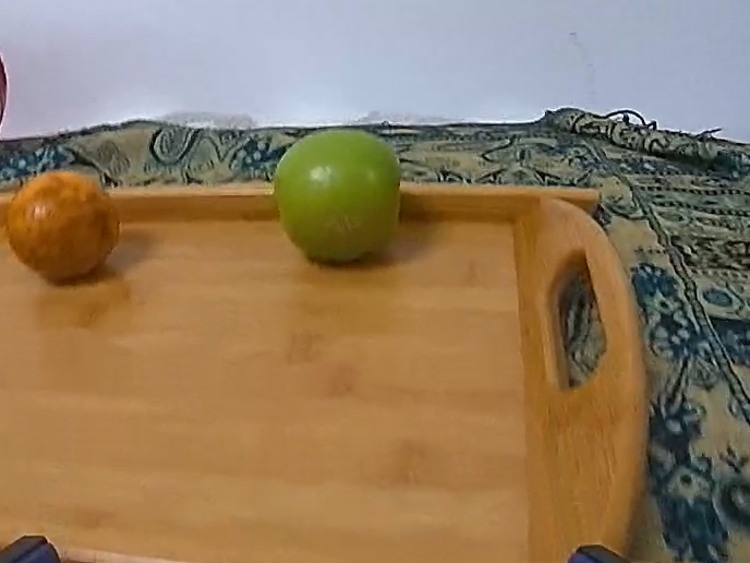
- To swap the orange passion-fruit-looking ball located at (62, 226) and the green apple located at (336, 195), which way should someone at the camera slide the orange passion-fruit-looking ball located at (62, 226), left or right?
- right
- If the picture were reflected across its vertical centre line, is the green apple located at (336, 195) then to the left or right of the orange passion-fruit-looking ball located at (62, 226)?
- left
